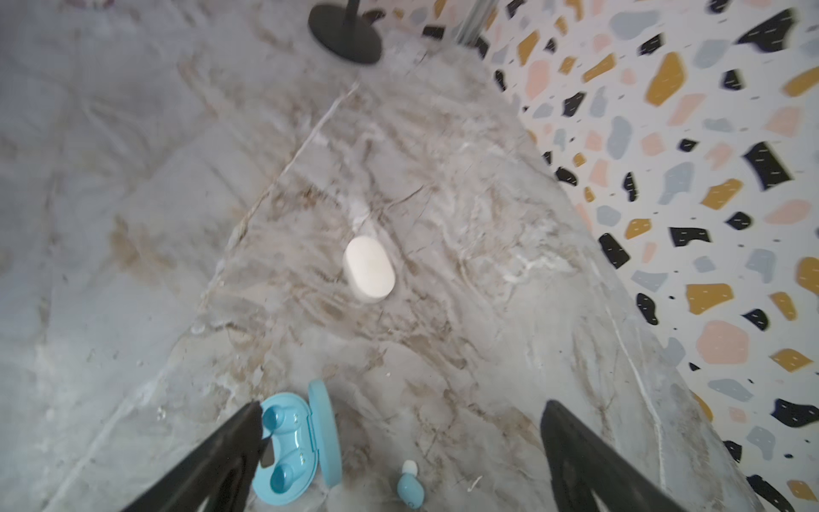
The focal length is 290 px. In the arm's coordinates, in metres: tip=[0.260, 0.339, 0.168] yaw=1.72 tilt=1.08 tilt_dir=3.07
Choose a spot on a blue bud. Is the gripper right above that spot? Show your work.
Blue bud: pixel (408, 485)
Going straight down, the gripper lands at: (337, 432)
Gap right in the picture ≈ 0.064 m
Gap up in the picture ≈ -0.029 m
Picture right, in the arm's axes = (cos(yaw), sin(yaw)) = (cos(1.72), sin(1.72)) = (-0.149, 0.989)
Picture up, in the arm's axes = (-sin(yaw), cos(yaw)) = (-0.989, -0.149)
Move = gap right · picture right + gap up · picture up = 0.064 · (-0.149, 0.989) + (-0.029) · (-0.989, -0.149) = (0.019, 0.068) m
New position = tip + move = (0.260, 0.339) + (0.019, 0.068) = (0.279, 0.407) m
Distance to move = √(0.019² + 0.068²) = 0.071 m
Lined up (within 0.02 m)? 0.071 ≥ 0.02, so no
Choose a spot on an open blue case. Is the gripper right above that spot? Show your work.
Open blue case: pixel (294, 443)
Going straight down, the gripper lands at: (337, 432)
Gap right in the picture ≈ -0.022 m
Gap up in the picture ≈ -0.006 m
Picture right, in the arm's axes = (cos(yaw), sin(yaw)) = (cos(1.72), sin(1.72)) = (-0.149, 0.989)
Picture up, in the arm's axes = (-sin(yaw), cos(yaw)) = (-0.989, -0.149)
Move = gap right · picture right + gap up · picture up = -0.022 · (-0.149, 0.989) + (-0.006) · (-0.989, -0.149) = (0.009, -0.021) m
New position = tip + move = (0.260, 0.339) + (0.009, -0.021) = (0.269, 0.318) m
Distance to move = √(0.009² + (-0.021)²) = 0.023 m
Lined up (within 0.02 m)? 0.023 ≥ 0.02, so no
